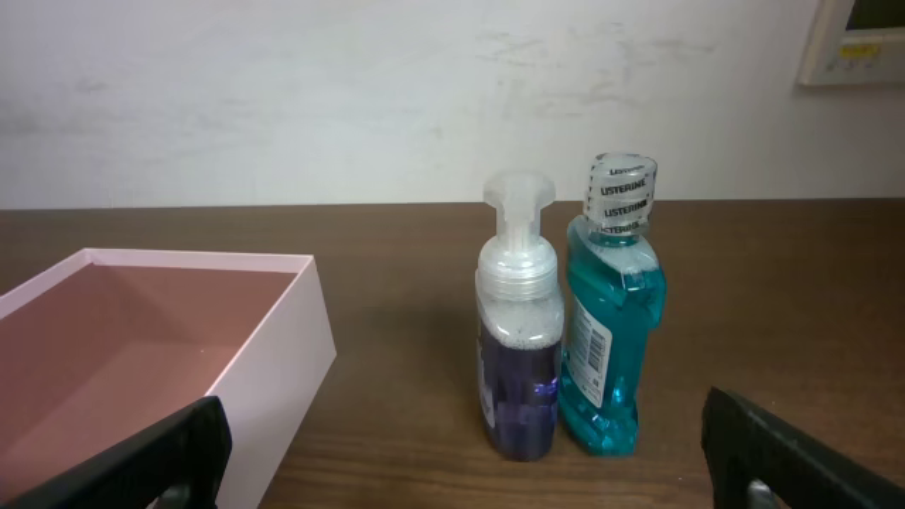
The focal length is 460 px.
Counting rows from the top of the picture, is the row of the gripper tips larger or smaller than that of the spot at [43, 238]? larger
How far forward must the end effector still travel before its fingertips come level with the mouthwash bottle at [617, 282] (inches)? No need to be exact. 5
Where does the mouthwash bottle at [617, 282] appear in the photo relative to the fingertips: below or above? above
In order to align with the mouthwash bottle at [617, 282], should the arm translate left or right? right
